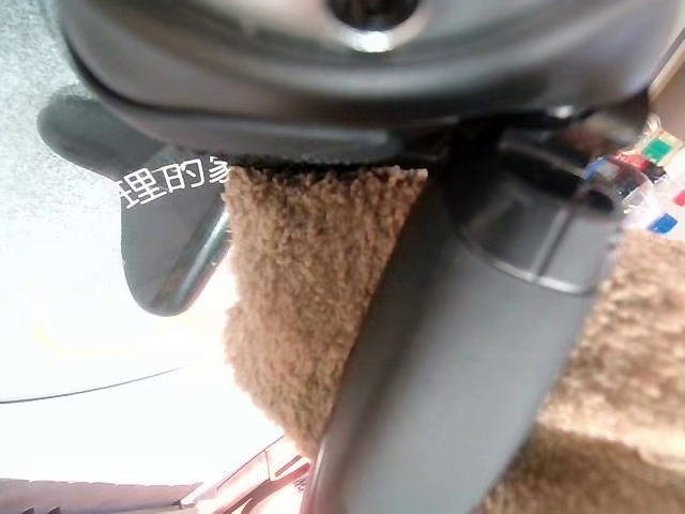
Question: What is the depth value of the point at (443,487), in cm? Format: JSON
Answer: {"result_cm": 7.3}

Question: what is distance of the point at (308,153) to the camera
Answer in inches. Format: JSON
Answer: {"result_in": 2.5}

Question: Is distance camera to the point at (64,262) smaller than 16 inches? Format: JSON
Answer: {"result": false}

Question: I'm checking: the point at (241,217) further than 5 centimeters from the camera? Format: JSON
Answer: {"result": true}

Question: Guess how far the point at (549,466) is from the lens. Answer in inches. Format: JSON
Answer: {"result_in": 3.6}

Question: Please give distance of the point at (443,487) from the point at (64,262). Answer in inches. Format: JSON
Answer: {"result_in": 28.1}

